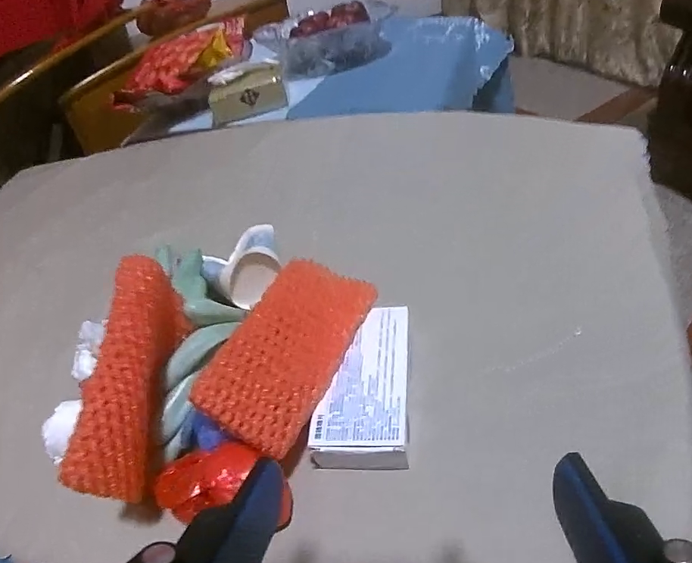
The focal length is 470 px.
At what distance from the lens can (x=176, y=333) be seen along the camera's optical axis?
0.954ft

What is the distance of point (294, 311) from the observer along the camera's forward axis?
28.8 cm

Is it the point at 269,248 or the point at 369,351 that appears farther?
the point at 269,248

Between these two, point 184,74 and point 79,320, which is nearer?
point 79,320

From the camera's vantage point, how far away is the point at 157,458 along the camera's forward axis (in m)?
0.27

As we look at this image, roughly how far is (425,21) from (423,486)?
1001 millimetres

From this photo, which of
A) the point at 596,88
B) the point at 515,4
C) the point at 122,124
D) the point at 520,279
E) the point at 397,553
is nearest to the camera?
the point at 397,553

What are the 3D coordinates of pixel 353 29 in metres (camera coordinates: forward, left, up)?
(0.709, 0.002, 0.429)

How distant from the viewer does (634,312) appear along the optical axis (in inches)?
11.53

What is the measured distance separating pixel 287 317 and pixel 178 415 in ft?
0.31

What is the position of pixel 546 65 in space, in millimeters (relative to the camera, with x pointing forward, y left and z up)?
(1934, -913, 1078)

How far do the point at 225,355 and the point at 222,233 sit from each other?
9.23 inches

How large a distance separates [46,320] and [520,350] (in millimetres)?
484

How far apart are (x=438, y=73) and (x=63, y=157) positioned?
127.8 centimetres

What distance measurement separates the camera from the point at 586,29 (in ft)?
5.72

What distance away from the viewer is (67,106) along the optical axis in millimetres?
1092

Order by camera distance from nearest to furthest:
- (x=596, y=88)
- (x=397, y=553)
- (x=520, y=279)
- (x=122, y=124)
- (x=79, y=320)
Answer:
(x=397, y=553) → (x=520, y=279) → (x=79, y=320) → (x=122, y=124) → (x=596, y=88)

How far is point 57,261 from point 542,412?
583 millimetres

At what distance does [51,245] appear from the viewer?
569 millimetres

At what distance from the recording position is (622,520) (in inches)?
2.72

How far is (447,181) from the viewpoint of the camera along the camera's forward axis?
0.45m

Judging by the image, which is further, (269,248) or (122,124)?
(122,124)

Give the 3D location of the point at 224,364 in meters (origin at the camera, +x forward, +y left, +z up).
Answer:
(0.254, 0.069, -0.045)
